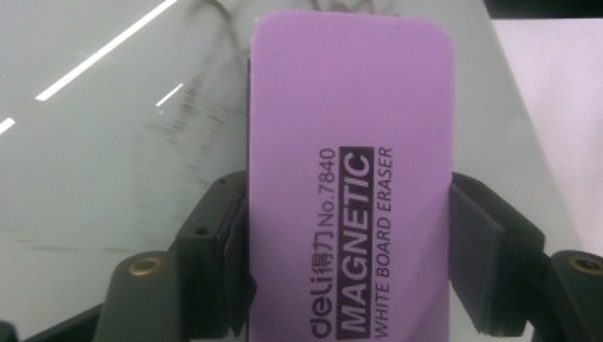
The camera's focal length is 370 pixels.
The surface at (292, 39) is how far from the camera in centimeters?
=> 8.0 cm
Say the depth of the surface at (361, 174). [centimeters]
=> 7.9 cm
Compute the norm of the vector from the surface at (388, 142) to the surface at (361, 174). [centimeters]
=> 0.9 cm
Work out how far the surface at (342, 101) is from the camera's viewpoint. [centimeters]
=> 8.0 cm
